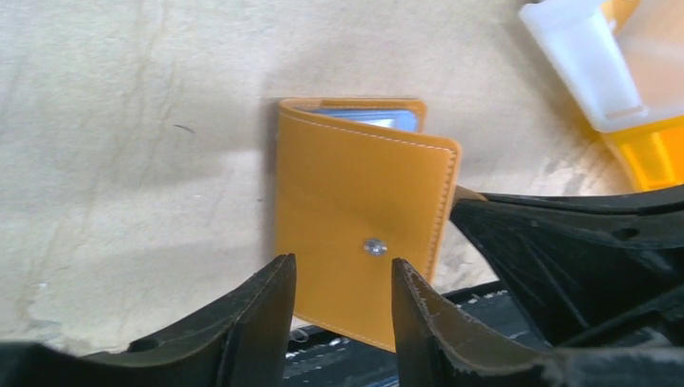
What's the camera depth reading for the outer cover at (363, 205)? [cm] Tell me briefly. It's 16.2cm away.
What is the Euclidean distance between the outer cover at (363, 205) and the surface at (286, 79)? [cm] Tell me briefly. Roughly 6.2cm.
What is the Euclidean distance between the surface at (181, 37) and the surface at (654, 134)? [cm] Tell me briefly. About 28.2cm.
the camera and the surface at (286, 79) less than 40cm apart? Yes.
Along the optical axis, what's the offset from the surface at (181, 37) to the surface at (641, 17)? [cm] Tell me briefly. 10.2cm behind.
